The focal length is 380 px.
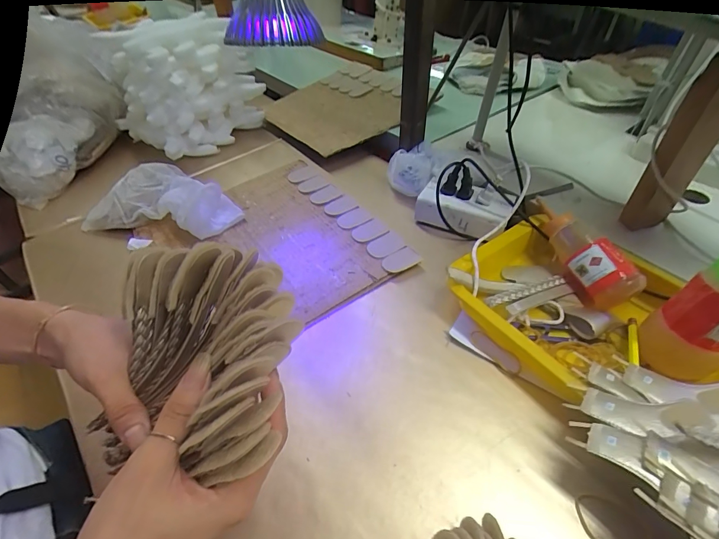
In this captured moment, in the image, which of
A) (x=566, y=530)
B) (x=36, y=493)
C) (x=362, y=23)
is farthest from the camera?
(x=362, y=23)

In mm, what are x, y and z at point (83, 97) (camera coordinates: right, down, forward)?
(-484, -301, 658)

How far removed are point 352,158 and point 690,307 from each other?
48.5 centimetres

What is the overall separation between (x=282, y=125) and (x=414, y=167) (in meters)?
0.302

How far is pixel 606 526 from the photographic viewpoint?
0.918 feet

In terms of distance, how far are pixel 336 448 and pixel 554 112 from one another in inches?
25.87

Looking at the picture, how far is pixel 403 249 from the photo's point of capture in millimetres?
478

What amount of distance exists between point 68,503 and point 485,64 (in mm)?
924

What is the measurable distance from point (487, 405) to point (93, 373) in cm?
31.4

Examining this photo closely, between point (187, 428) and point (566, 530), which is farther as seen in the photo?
point (566, 530)

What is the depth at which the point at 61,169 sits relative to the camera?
24.49 inches

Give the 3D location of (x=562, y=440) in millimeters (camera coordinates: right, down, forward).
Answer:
(173, 146, 322)

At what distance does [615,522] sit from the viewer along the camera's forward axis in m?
0.281

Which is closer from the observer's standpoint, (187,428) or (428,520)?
(187,428)

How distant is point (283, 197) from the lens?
0.582 m

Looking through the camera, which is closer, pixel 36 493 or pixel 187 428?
pixel 187 428

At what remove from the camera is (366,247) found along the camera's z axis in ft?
1.600

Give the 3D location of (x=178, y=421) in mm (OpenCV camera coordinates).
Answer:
(-100, 84, 207)

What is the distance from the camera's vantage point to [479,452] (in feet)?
1.050

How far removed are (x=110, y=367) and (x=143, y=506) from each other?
102 mm

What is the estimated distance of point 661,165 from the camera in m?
0.392

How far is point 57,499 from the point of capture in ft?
1.123

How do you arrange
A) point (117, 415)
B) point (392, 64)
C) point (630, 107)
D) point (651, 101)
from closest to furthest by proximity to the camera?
point (117, 415), point (651, 101), point (630, 107), point (392, 64)
